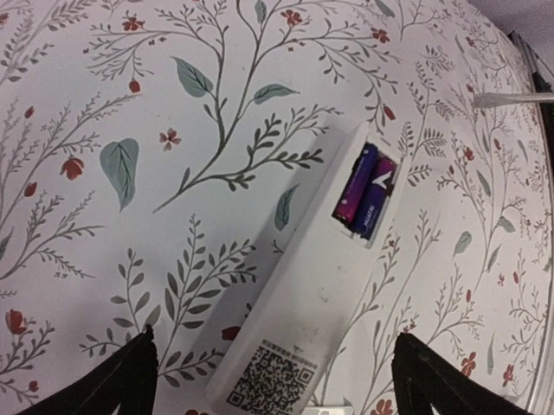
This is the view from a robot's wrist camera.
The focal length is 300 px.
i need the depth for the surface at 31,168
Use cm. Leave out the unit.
10.9
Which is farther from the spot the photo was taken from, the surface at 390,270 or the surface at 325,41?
surface at 325,41
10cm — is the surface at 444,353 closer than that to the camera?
no
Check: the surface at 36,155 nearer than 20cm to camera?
yes
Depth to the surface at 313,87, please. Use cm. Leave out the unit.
16.3
